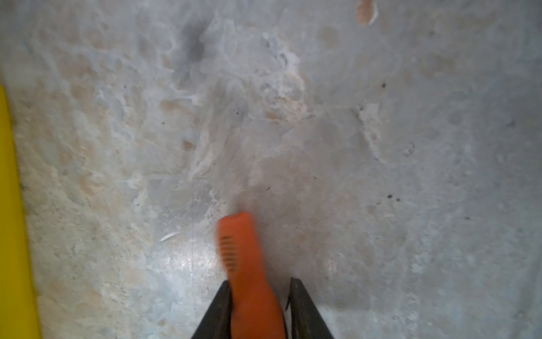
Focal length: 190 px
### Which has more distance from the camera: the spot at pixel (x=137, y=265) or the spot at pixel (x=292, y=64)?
The spot at pixel (x=137, y=265)

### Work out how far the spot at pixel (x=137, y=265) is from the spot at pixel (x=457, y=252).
161 mm

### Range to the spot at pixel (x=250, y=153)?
89 mm

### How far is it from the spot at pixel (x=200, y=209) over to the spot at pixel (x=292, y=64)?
76 mm

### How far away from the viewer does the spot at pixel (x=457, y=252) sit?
89 mm

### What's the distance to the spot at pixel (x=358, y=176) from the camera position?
87 mm

